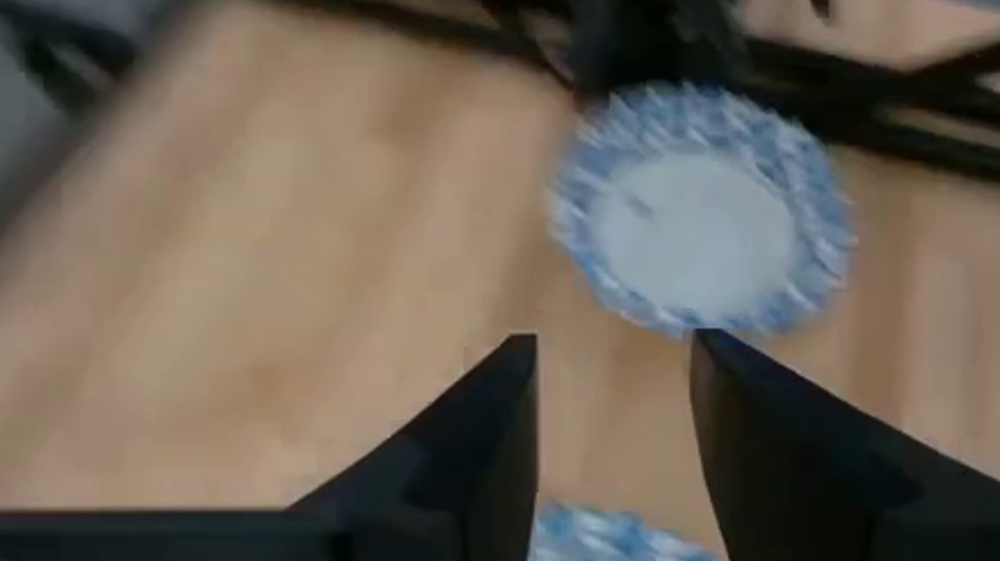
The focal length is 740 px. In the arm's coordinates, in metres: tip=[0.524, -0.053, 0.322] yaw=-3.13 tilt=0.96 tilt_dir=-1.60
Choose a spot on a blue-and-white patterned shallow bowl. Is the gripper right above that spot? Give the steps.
Blue-and-white patterned shallow bowl: pixel (702, 213)
Spot straight below the gripper: below the picture
Offset right in the picture ≈ 0.112 m
Offset up in the picture ≈ 0.254 m
Picture right, in the arm's axes = (cos(yaw), sin(yaw)) = (cos(-3.13), sin(-3.13)) = (-1.000, -0.012)
Picture up, in the arm's axes = (-sin(yaw), cos(yaw)) = (0.012, -1.000)
Move = offset right × picture right + offset up × picture up = 0.112 × (-1.000, -0.012) + 0.254 × (0.012, -1.000) = (-0.109, -0.255) m
Target = tip + move = (0.524, -0.053) + (-0.109, -0.255) = (0.415, -0.308) m
Length of the move = √((-0.109)² + (-0.255)²) = 0.277 m
Lined up (within 0.02 m)? 0.277 ≥ 0.02, so no
